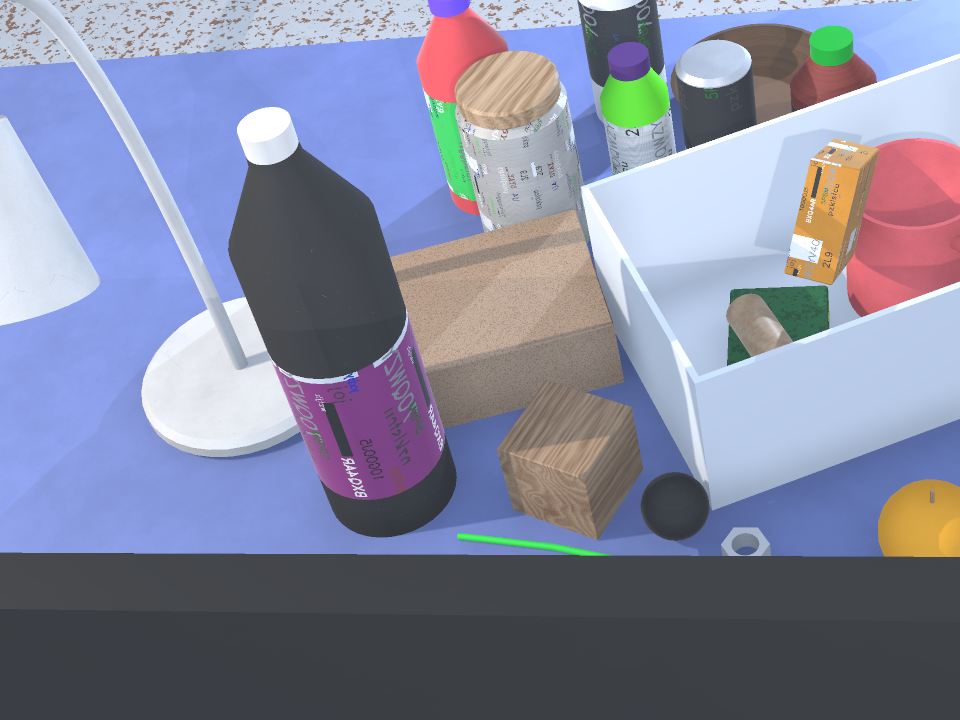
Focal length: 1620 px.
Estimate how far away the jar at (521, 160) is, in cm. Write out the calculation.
Real span ≈ 12.0 cm
Edges: (501, 52), (532, 219)
Apparent span = √((532 - 501)² + (219 - 52)²) = 170 px
Distance from the camera = focal length × real span / apparent span = 1620 × 12.0 / 170 = 114.4 cm
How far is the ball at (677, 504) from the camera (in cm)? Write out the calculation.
Real span ≈ 4.2 cm
Edges: (644, 521), (705, 491)
Apparent span = √((705 - 644)² + (521 - 491)²) = 68 px
Distance from the camera = focal length × real span / apparent span = 1620 × 4.2 / 68 = 100.1 cm
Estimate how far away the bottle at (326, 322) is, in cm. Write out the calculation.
Real span ≈ 8.5 cm
Edges: (264, 343), (402, 297)
Apparent span = √((402 - 264)² + (343 - 297)²) = 145 px
Distance from the camera = focal length × real span / apparent span = 1620 × 8.5 / 145 = 95.0 cm
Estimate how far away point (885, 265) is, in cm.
106.2
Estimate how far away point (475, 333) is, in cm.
110.0
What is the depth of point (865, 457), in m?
1.039
